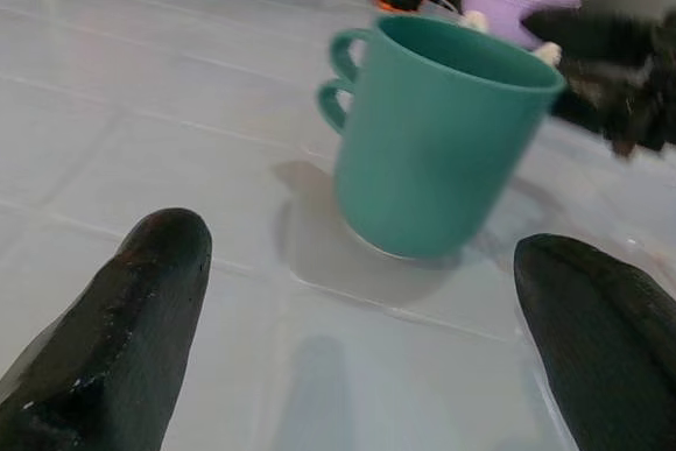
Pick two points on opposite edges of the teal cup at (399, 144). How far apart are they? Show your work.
Real size ≈ 11.2 cm
Endpoints: (350, 228), (468, 29)
Size in pixels = sqrt((468 - 350)^2 + (228 - 29)^2) = 231 px
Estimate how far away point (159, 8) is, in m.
0.452
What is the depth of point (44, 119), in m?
0.264
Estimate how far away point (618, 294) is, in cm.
7.2
